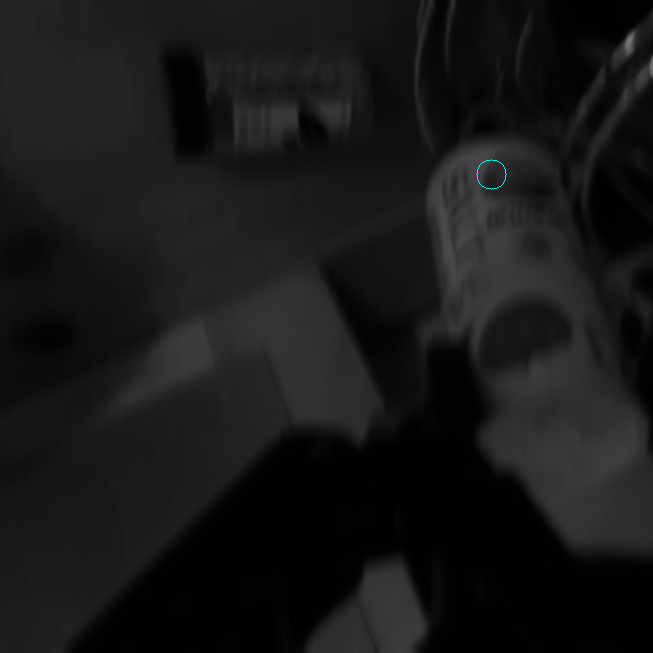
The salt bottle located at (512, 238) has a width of 36mm.
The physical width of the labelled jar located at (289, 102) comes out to 42mm.
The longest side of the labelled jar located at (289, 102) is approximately 89mm.
